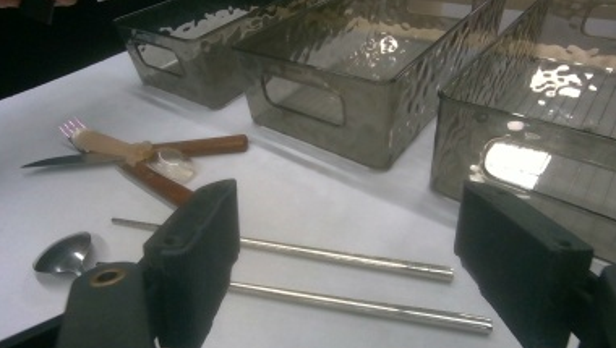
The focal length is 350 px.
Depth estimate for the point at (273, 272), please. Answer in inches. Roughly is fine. 9 inches from the camera.
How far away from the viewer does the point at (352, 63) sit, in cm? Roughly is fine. The point at (352, 63) sits about 42 centimeters away.
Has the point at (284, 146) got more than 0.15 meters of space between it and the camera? Yes
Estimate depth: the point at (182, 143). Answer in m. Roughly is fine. Somewhere near 0.32 meters.
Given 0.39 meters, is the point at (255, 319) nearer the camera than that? Yes
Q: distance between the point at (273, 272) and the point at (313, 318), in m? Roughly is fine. It comes to 0.04 meters.
